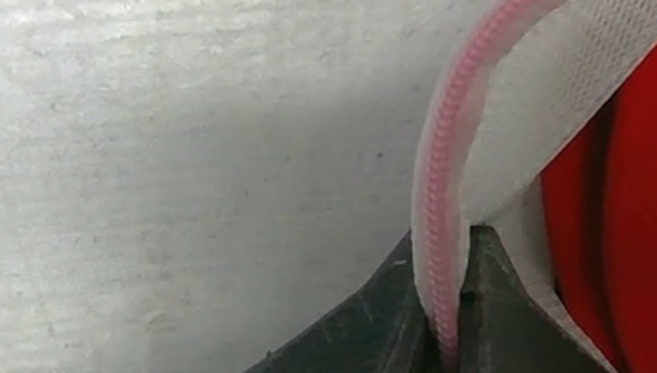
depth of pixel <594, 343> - 5.8 inches
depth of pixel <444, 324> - 4.1 inches
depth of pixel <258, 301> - 6.5 inches
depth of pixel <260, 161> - 6.4 inches
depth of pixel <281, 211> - 6.4 inches
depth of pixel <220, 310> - 6.5 inches
